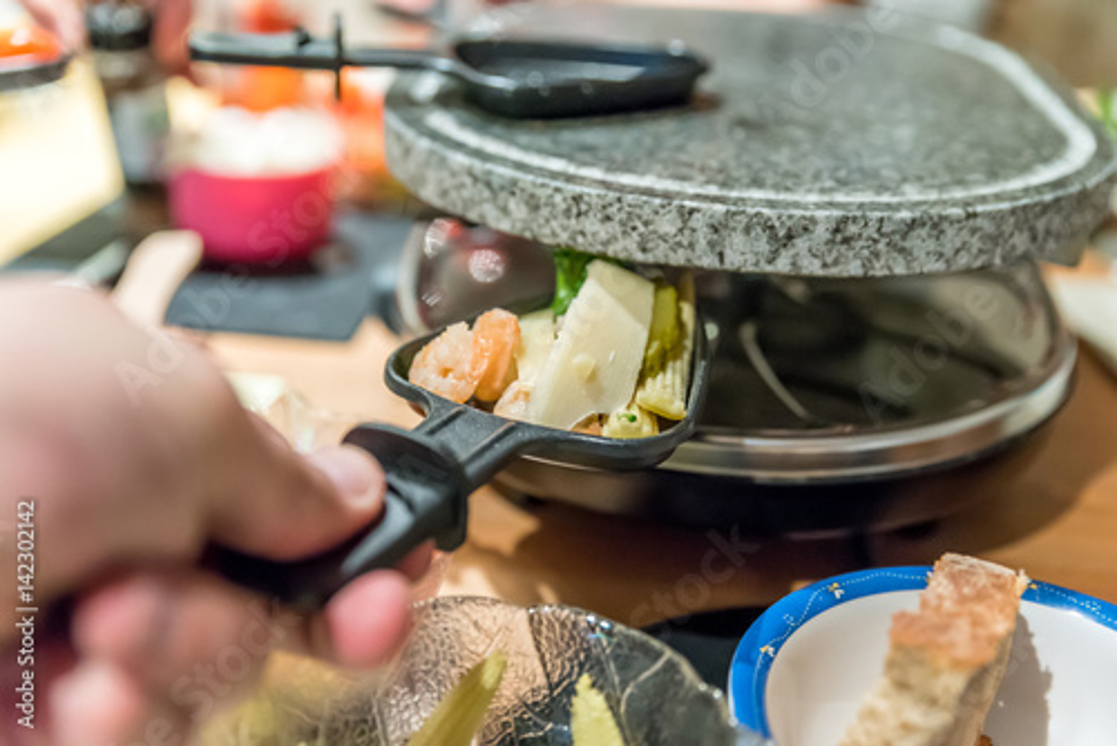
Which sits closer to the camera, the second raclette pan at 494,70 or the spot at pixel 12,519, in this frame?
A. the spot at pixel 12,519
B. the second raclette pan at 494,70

A

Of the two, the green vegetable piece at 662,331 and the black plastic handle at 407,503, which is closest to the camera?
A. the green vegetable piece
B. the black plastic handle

B

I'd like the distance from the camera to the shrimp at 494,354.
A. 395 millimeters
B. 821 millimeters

A

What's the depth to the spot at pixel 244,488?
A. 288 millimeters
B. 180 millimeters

A

